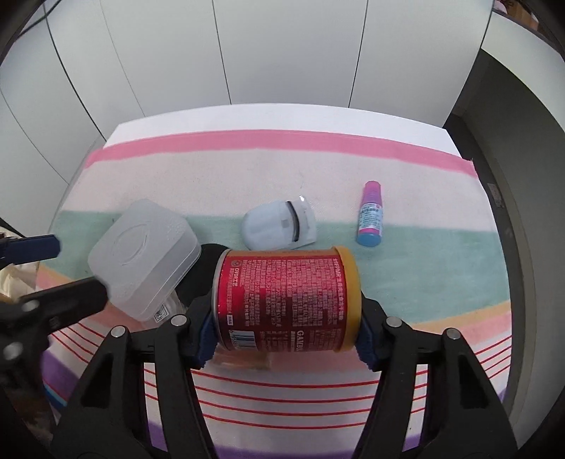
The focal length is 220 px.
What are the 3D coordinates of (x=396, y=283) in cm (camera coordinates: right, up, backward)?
(8.8, -4.7, -15.1)

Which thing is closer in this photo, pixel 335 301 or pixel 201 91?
pixel 335 301

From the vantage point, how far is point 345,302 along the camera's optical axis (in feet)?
0.280

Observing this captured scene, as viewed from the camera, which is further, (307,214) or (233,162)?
(233,162)

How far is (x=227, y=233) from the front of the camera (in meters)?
0.173

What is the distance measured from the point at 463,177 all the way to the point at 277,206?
242 millimetres

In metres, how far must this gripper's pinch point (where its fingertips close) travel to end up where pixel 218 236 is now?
0.074

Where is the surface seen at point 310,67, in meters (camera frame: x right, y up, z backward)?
(0.088, 0.528, -0.599)

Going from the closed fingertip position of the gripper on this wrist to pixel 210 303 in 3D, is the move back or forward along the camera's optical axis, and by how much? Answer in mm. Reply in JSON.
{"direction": "back", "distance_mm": 39}

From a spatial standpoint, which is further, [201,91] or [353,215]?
[201,91]

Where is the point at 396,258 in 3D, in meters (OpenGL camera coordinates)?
(0.092, -0.029, -0.161)

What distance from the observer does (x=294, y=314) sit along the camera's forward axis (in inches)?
3.35

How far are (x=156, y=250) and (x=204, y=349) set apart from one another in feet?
0.269

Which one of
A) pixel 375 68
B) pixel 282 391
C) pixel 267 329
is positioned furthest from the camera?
pixel 375 68

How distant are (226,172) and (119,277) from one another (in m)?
0.135

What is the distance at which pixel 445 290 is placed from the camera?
0.145 metres

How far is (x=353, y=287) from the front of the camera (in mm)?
88

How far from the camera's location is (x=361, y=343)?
0.079 m

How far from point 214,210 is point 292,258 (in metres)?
0.108

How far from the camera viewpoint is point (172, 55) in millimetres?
544

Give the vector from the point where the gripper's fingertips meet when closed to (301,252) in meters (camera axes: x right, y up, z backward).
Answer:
(0.007, 0.022, 0.024)

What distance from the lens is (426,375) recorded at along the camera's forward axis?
0.113 m

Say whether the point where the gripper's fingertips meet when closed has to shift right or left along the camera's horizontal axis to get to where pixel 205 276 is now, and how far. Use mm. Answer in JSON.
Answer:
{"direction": "left", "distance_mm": 58}

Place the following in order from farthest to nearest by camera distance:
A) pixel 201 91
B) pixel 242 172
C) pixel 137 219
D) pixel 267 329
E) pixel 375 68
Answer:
pixel 201 91 → pixel 375 68 → pixel 242 172 → pixel 137 219 → pixel 267 329

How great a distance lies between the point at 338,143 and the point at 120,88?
1051 millimetres

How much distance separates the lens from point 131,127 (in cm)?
25.4

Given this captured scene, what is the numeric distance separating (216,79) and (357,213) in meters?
0.782
